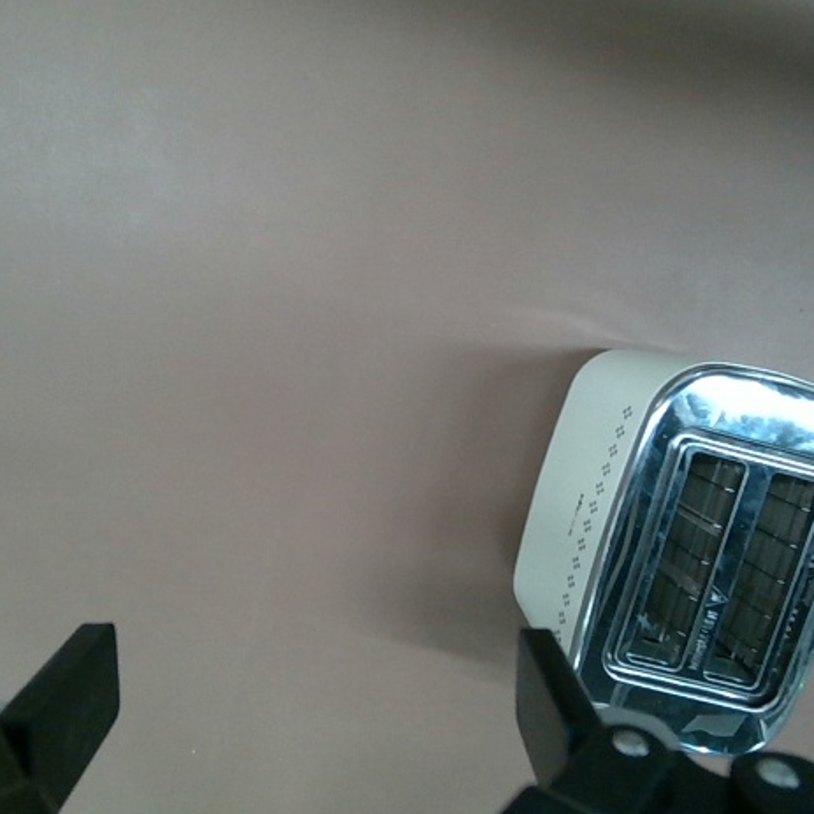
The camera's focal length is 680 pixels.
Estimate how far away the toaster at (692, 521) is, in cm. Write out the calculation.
Actual size ~ 23.0 cm
Opposite edges: (629, 711), (745, 366)
Size in pixels = sqrt((745 - 629)**2 + (711 - 366)**2) = 364 px
Depth = focal length * actual size / size in pixels = 680 * 23.0 / 364 = 43.0 cm
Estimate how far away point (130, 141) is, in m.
0.551
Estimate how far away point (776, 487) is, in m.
0.433
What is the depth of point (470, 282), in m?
0.572
